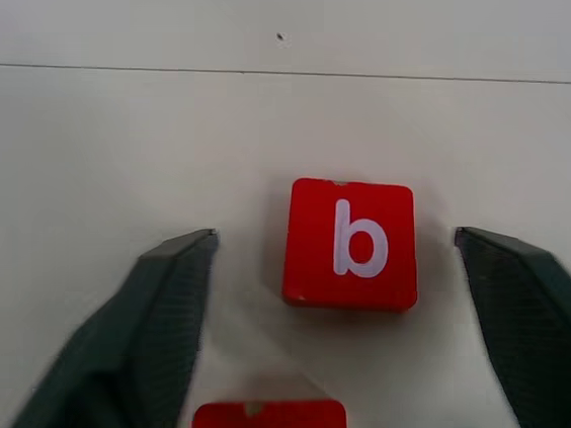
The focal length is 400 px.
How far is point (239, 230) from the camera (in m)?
0.112
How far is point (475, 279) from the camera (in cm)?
9.2
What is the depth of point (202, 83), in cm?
13.2
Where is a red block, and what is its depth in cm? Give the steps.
Pixel: (267, 425)
Endpoints: (191, 426), (346, 426)
Apparent span = 346 - 191 = 155 px
True span ≈ 3.3 cm
Depth = focal length × true span / apparent span = 400 × 3.3 / 155 = 8.5 cm
